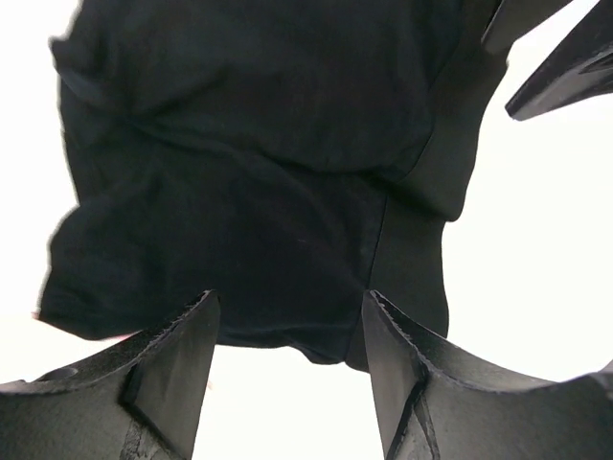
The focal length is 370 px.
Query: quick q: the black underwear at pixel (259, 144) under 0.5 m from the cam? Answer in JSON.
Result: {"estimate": true}
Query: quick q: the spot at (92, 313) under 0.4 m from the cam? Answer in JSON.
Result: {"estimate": true}
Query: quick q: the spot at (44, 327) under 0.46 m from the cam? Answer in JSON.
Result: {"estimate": true}
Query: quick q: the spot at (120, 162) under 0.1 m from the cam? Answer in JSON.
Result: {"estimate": false}
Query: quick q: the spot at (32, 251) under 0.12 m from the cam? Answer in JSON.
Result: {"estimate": false}
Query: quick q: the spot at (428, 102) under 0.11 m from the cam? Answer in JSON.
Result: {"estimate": false}
